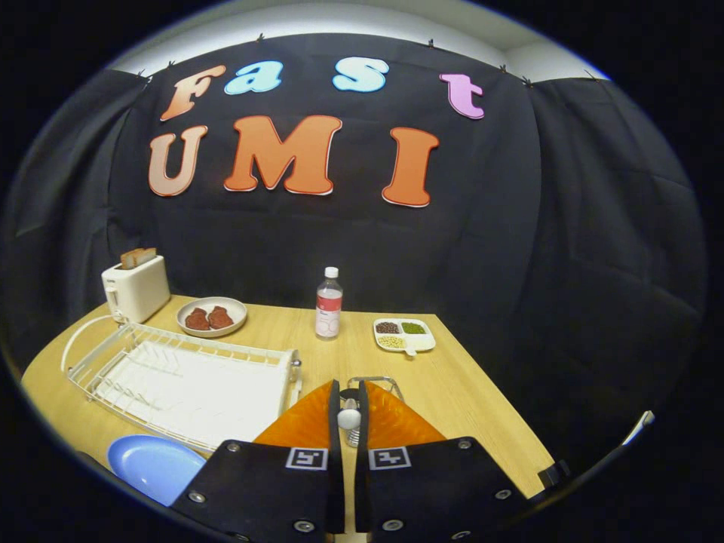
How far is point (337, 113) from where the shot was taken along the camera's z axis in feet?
1.997

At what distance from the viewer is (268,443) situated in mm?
68

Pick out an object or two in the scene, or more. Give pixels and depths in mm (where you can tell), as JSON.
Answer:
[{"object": "basket", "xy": [375, 380]}, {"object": "divided tray", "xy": [403, 335], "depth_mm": 574}, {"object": "clear bottle", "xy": [329, 302]}, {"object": "wooden table", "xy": [461, 392], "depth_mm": 383}, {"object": "blue plate", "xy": [154, 465]}, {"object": "white dish rack", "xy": [185, 380], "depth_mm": 312}]

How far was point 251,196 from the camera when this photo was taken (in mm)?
665

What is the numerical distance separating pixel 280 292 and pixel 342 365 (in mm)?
400

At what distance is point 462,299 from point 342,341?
0.489 m

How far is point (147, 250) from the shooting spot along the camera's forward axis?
481mm

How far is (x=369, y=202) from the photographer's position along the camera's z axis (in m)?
0.708

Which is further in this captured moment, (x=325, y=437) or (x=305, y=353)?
(x=305, y=353)

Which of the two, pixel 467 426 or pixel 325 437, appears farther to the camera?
pixel 467 426

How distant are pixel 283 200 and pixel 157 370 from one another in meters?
0.608

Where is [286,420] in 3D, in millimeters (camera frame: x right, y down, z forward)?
(-33, 77, 89)

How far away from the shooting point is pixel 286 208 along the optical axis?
0.688m

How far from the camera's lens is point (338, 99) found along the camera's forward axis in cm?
59.1

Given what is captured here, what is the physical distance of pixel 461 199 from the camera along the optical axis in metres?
0.731

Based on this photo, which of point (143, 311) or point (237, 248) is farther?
point (237, 248)

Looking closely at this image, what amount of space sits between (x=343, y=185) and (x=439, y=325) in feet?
1.784

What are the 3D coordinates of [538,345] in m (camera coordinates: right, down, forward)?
(0.634, 0.286, 0.672)
